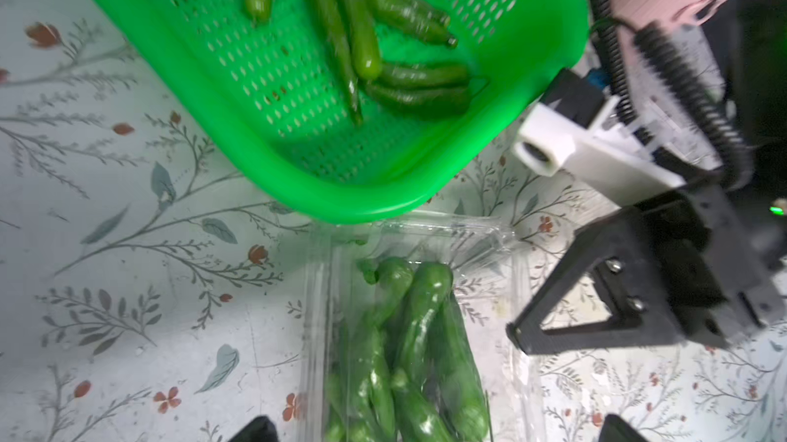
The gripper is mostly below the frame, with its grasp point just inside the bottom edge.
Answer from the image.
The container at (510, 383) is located 19.0 centimeters from the end effector's fingertips.
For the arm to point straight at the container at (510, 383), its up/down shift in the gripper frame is 12.6 centimeters down.
